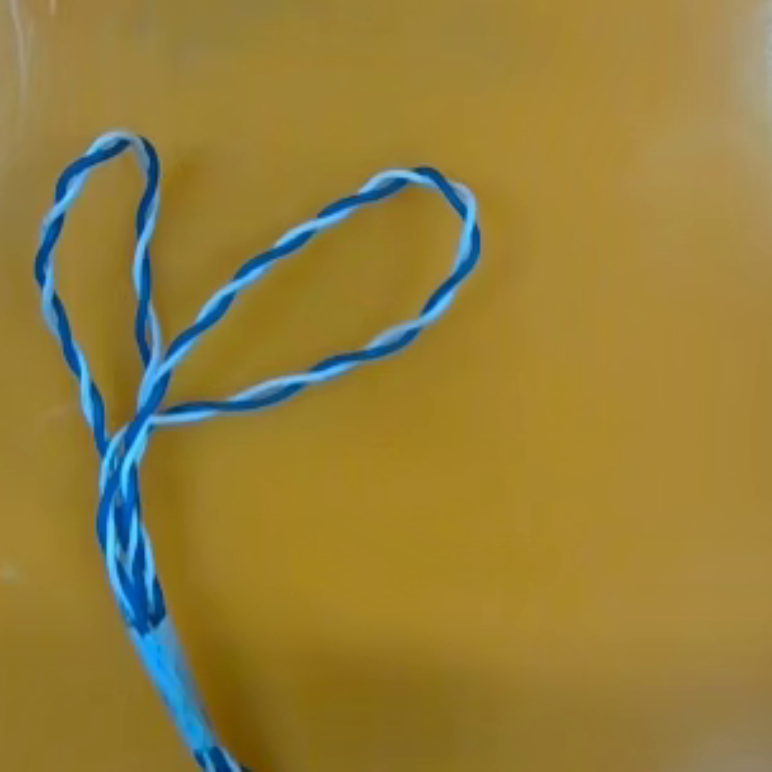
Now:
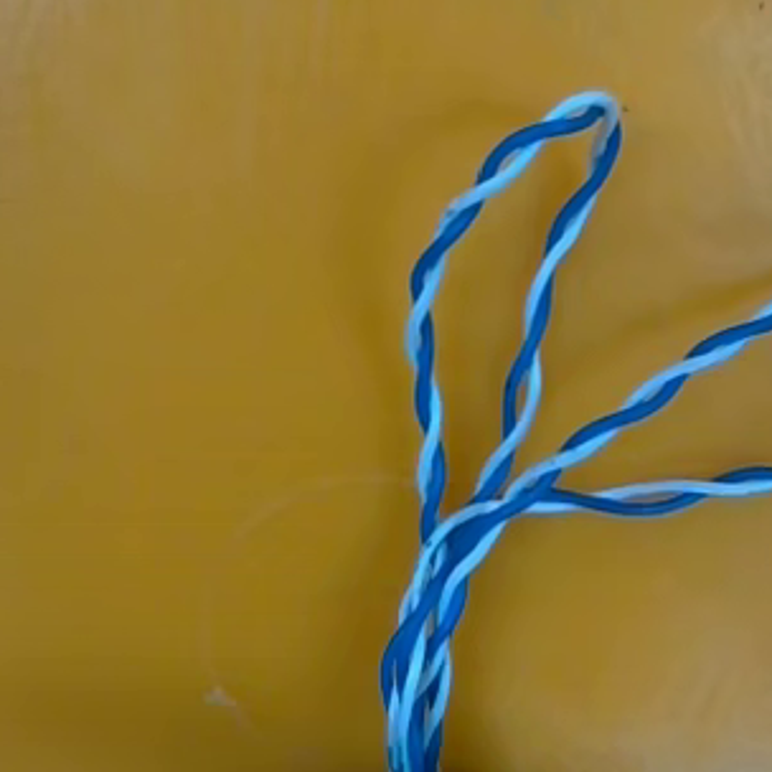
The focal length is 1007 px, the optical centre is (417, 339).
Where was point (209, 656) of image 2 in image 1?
[7, 543]
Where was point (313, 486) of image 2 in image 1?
[65, 415]
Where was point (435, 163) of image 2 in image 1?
[120, 186]
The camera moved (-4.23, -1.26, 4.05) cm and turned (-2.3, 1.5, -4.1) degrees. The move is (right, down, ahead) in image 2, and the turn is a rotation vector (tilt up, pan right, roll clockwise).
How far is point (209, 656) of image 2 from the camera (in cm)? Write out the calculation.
Same point in image 1: (7, 543)
Lens distortion: small
Corrected for the turn = (7, 543) rotated by (2.3, -1.5, 4.1) degrees = (-33, 473)
Disparity in x = -33 - 209 = -242 px
Pixels from centre = -33 - 417 = -450 px
Depth = (focal length × move right - pixels from centre × move ahead) / disparity = (1007 × (-4.23) - (-450) × 4.05) / (-242) = (-4259.61 - (-1822.5)) / (-242) = -2437.11 / (-242) = 10.1 cm
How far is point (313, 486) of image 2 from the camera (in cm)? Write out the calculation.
Same point in image 1: (65, 415)
Lens distortion: small
Corrected for the turn = (65, 415) rotated by (2.3, -1.5, 4.1) degrees = (33, 349)
Disparity in x = 33 - 313 = -280 px
Pixels from centre = 33 - 417 = -384 px
Depth = (focal length × move right - pixels from centre × move ahead) / disparity = (1007 × (-4.23) - (-384) × 4.05) / (-280) = (-4259.61 - (-1555.2)) / (-280) = -2704.41 / (-280) = 9.7 cm
